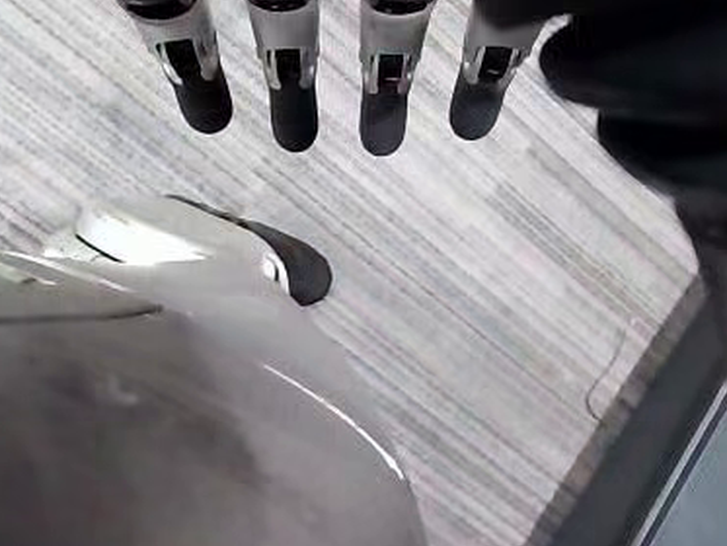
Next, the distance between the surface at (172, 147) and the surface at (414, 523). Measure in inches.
18.7
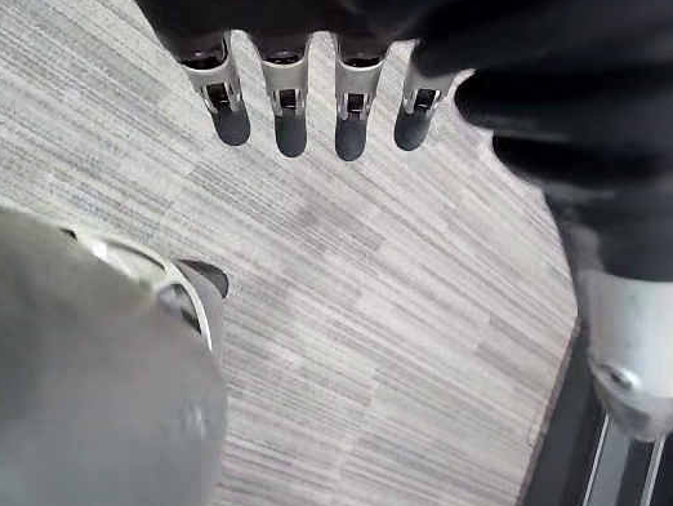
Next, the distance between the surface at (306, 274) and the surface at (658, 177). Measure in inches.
23.1
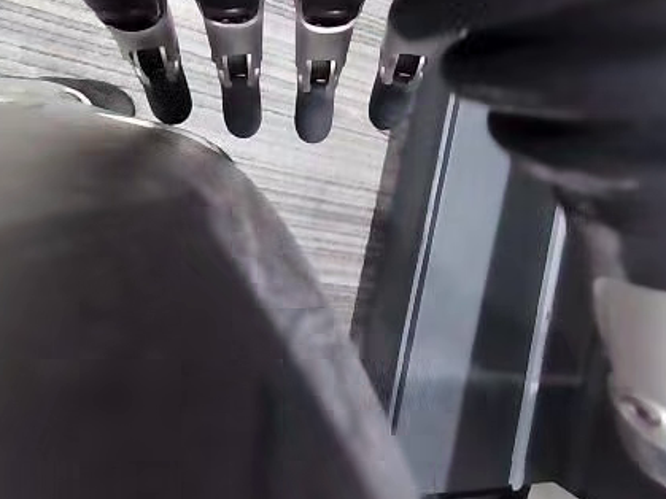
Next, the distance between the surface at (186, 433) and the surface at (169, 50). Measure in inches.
3.6
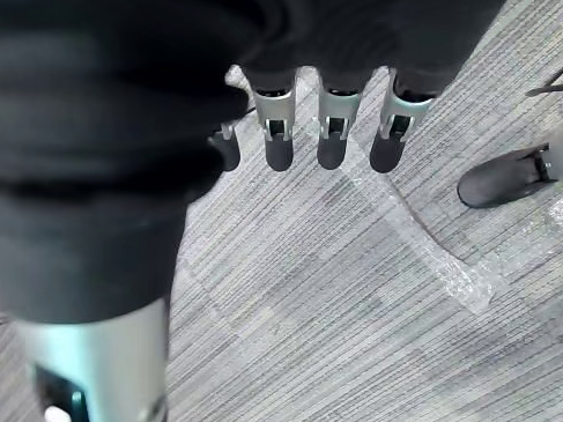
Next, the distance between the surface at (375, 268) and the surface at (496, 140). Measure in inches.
10.5
